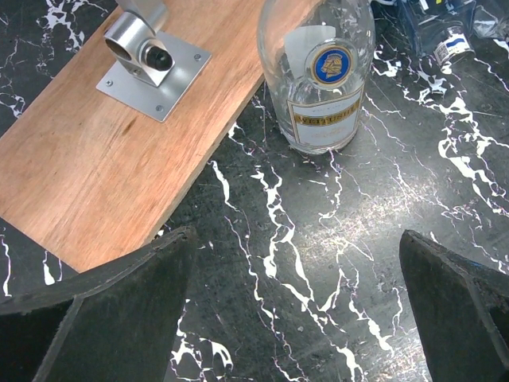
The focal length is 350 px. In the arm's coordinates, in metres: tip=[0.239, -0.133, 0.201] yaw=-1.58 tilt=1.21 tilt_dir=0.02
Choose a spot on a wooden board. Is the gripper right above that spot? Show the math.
Wooden board: at (84, 175)
Where the gripper would land: (311, 276)
Offset right in the picture ≈ -0.239 m
Offset up in the picture ≈ 0.104 m
Picture right, in the arm's axes = (cos(yaw), sin(yaw)) = (cos(-1.58), sin(-1.58)) = (-0.009, -1.000)
Picture up, in the arm's axes = (-sin(yaw), cos(yaw)) = (1.000, -0.009)
Move = offset right × picture right + offset up × picture up = -0.239 × (-0.009, -1.000) + 0.104 × (1.000, -0.009) = (0.106, 0.238) m
Goal = tip + move = (0.239, -0.133) + (0.106, 0.238) = (0.345, 0.105) m
Length of the move = √(0.106² + 0.238²) = 0.261 m
Lined up (within 0.02 m)? 0.261 ≥ 0.02, so no
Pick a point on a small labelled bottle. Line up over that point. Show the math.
Small labelled bottle: at (316, 51)
Where the gripper would land: (311, 276)
Offset right in the picture ≈ 0.010 m
Offset up in the picture ≈ 0.129 m
Picture right, in the arm's axes = (cos(yaw), sin(yaw)) = (cos(-1.58), sin(-1.58)) = (-0.009, -1.000)
Picture up, in the arm's axes = (-sin(yaw), cos(yaw)) = (1.000, -0.009)
Move = offset right × picture right + offset up × picture up = 0.010 × (-0.009, -1.000) + 0.129 × (1.000, -0.009) = (0.129, -0.011) m
Goal = tip + move = (0.239, -0.133) + (0.129, -0.011) = (0.368, -0.144) m
Length of the move = √(0.129² + (-0.011)²) = 0.129 m
Lined up before the move (within 0.02 m)? 0.129 ≥ 0.02, so no
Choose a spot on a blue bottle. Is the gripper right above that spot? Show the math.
Blue bottle: at (508, 19)
Where the gripper would land: (311, 276)
Offset right in the picture ≈ 0.201 m
Offset up in the picture ≈ 0.244 m
Picture right, in the arm's axes = (cos(yaw), sin(yaw)) = (cos(-1.58), sin(-1.58)) = (-0.009, -1.000)
Picture up, in the arm's axes = (-sin(yaw), cos(yaw)) = (1.000, -0.009)
Move = offset right × picture right + offset up × picture up = 0.201 × (-0.009, -1.000) + 0.244 × (1.000, -0.009) = (0.242, -0.203) m
Goal = tip + move = (0.239, -0.133) + (0.242, -0.203) = (0.481, -0.336) m
Length of the move = √(0.242² + (-0.203)²) = 0.316 m
Lined up (within 0.02 m)? 0.316 ≥ 0.02, so no
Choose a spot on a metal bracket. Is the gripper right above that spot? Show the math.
Metal bracket: at (148, 79)
Where the gripper would land: (311, 276)
Offset right in the picture ≈ -0.176 m
Offset up in the picture ≈ 0.206 m
Picture right, in the arm's axes = (cos(yaw), sin(yaw)) = (cos(-1.58), sin(-1.58)) = (-0.009, -1.000)
Picture up, in the arm's axes = (-sin(yaw), cos(yaw)) = (1.000, -0.009)
Move = offset right × picture right + offset up × picture up = -0.176 × (-0.009, -1.000) + 0.206 × (1.000, -0.009) = (0.208, 0.174) m
Goal = tip + move = (0.239, -0.133) + (0.208, 0.174) = (0.447, 0.041) m
Length of the move = √(0.208² + 0.174²) = 0.271 m
Lined up (within 0.02 m)? 0.271 ≥ 0.02, so no
